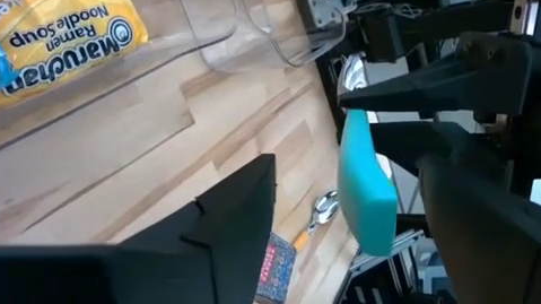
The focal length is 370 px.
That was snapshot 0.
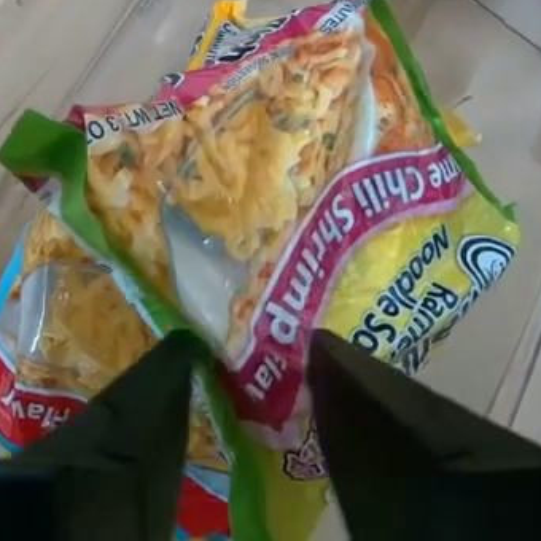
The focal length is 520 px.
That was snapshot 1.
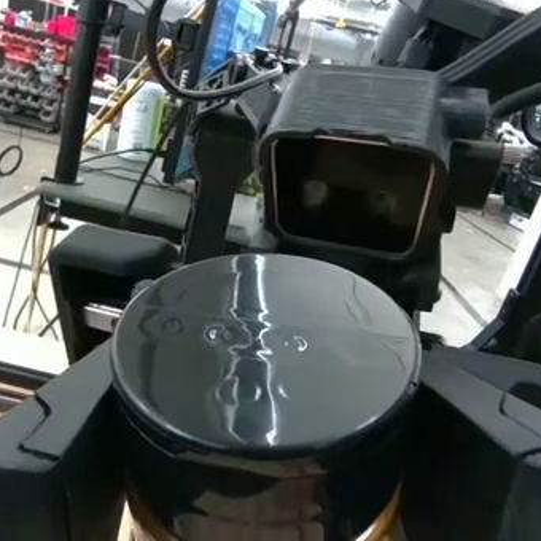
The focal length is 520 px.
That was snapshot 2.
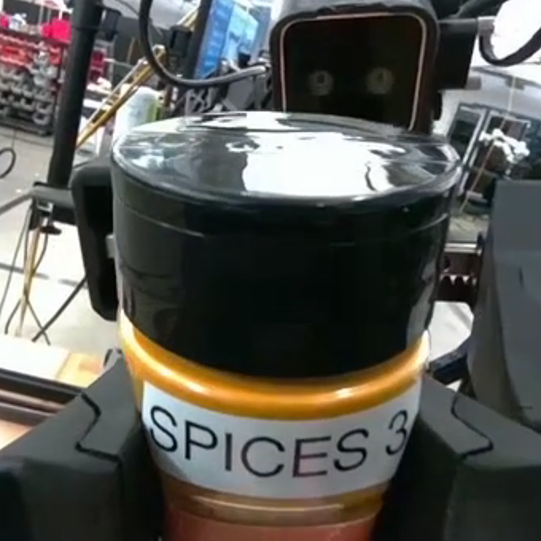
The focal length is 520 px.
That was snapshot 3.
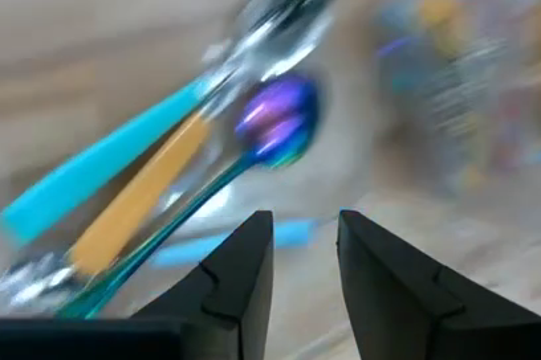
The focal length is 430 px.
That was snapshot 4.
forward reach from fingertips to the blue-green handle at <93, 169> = 93mm.
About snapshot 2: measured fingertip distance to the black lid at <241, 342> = 34mm.
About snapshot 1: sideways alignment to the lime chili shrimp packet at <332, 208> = Right 18mm.
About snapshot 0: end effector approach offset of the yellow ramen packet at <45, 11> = 133mm.
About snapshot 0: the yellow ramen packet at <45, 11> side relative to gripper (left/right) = Left.
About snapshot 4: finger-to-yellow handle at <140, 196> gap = 125mm.
